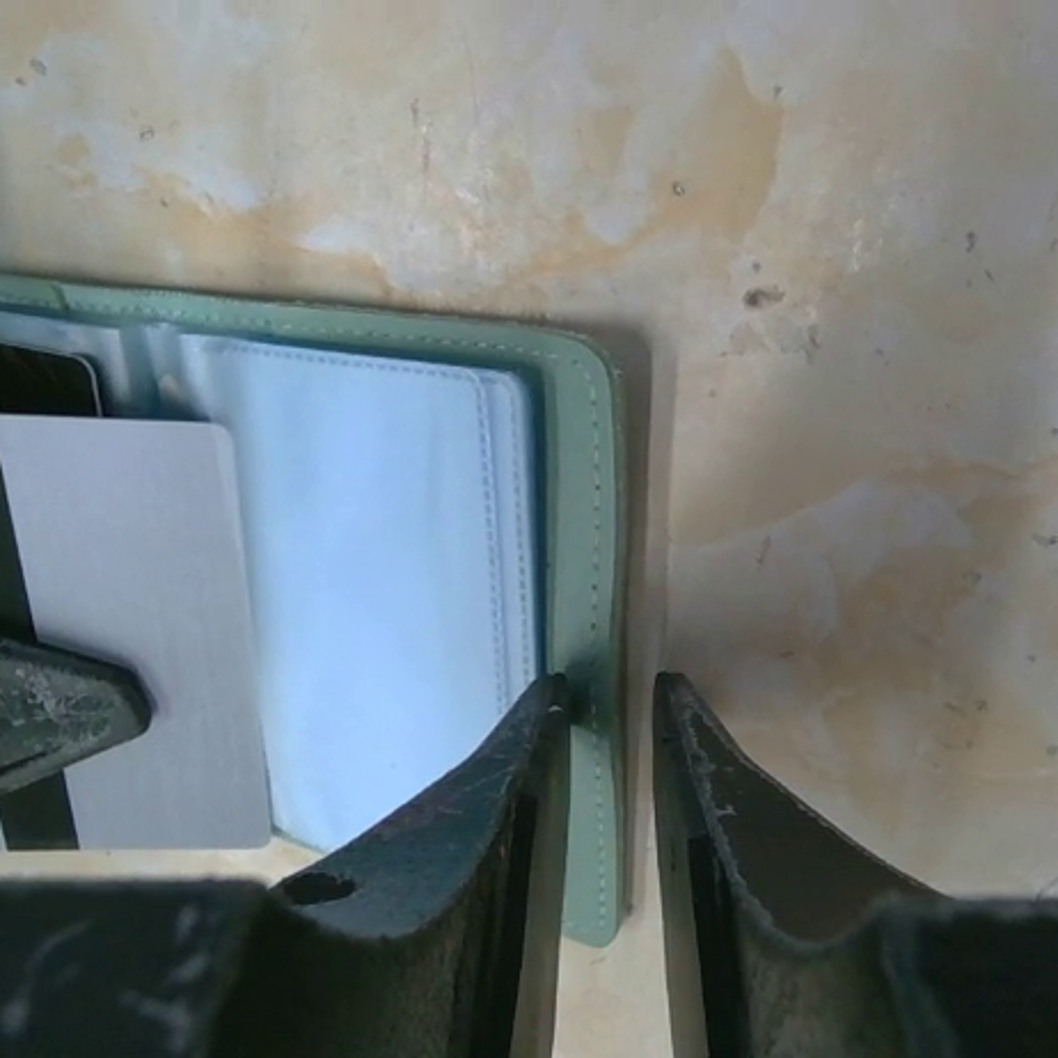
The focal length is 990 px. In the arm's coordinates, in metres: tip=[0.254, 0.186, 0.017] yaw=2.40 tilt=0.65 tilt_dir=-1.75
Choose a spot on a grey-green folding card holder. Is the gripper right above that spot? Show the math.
Grey-green folding card holder: at (569, 372)
Spot straight below the gripper: (614, 690)
Error right in the picture ≈ -0.006 m
Error up in the picture ≈ 0.048 m
Picture right, in the arm's axes = (cos(yaw), sin(yaw)) = (cos(2.40), sin(2.40)) = (-0.737, 0.675)
Picture up, in the arm's axes = (-sin(yaw), cos(yaw)) = (-0.675, -0.737)
Move = error right · picture right + error up · picture up = -0.006 · (-0.737, 0.675) + 0.048 · (-0.675, -0.737) = (-0.028, -0.039) m
Target = tip + move = (0.254, 0.186) + (-0.028, -0.039) = (0.226, 0.147) m
Distance to move = √((-0.028)² + (-0.039)²) = 0.048 m
Lined up (within 0.02 m)? 0.048 ≥ 0.02, so no
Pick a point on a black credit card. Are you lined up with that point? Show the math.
Black credit card: at (1, 379)
Spot straight below the gripper: (614, 690)
Error right in the picture ≈ -0.109 m
Error up in the picture ≈ 0.042 m
Picture right, in the arm's axes = (cos(yaw), sin(yaw)) = (cos(2.40), sin(2.40)) = (-0.737, 0.675)
Picture up, in the arm's axes = (-sin(yaw), cos(yaw)) = (-0.675, -0.737)
Move = error right · picture right + error up · picture up = -0.109 · (-0.737, 0.675) + 0.042 · (-0.675, -0.737) = (0.052, -0.105) m
Target = tip + move = (0.254, 0.186) + (0.052, -0.105) = (0.306, 0.081) m
Distance to move = √(0.052² + (-0.105)²) = 0.117 m
Lined up (within 0.02 m)? 0.117 ≥ 0.02, so no
